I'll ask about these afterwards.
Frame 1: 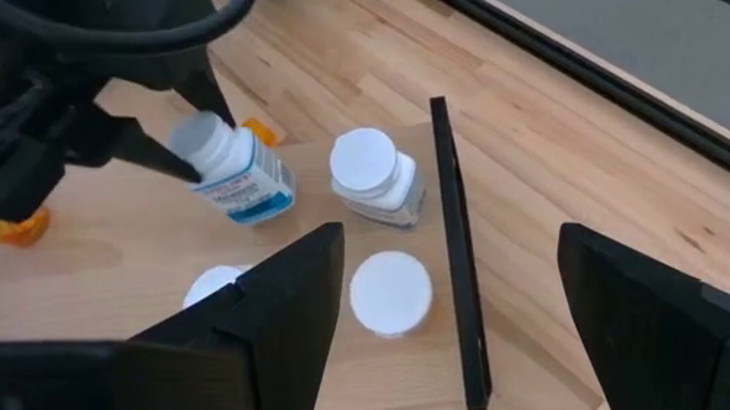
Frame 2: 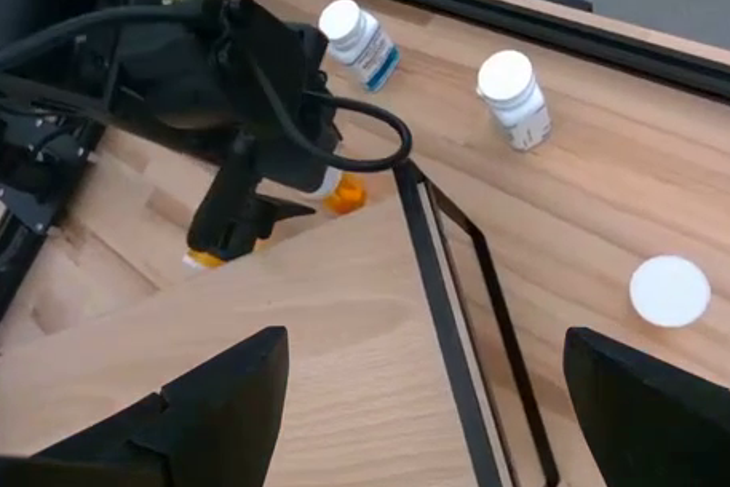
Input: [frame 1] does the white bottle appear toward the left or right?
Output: Left.
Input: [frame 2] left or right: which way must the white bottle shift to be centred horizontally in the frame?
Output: Left.
